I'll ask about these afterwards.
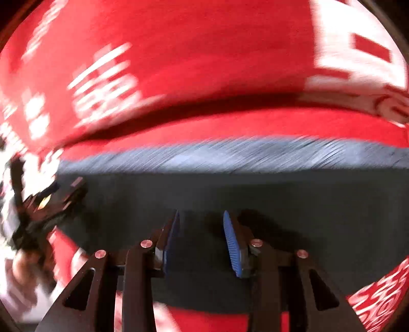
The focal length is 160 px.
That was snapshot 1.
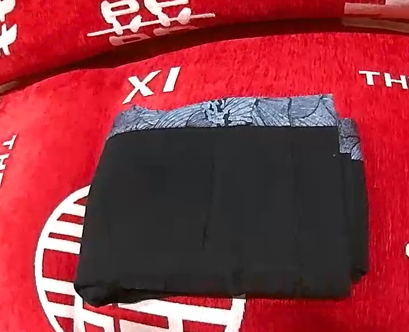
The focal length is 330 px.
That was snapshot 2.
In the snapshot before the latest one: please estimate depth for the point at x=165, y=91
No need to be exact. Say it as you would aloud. eighteen centimetres
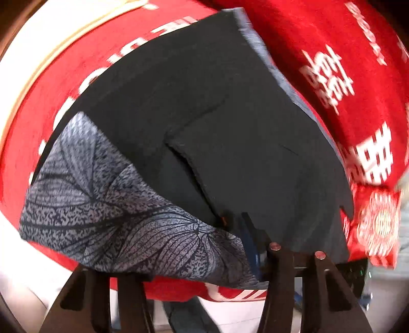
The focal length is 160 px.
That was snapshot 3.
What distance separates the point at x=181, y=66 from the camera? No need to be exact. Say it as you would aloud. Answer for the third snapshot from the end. fifteen centimetres
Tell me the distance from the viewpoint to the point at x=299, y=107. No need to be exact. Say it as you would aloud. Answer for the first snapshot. seventeen centimetres
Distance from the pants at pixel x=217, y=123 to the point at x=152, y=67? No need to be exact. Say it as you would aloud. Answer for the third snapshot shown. nine centimetres
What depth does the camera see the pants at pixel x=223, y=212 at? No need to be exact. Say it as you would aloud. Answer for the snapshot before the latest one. thirty centimetres
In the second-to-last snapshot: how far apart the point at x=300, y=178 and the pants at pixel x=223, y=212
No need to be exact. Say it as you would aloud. eight centimetres
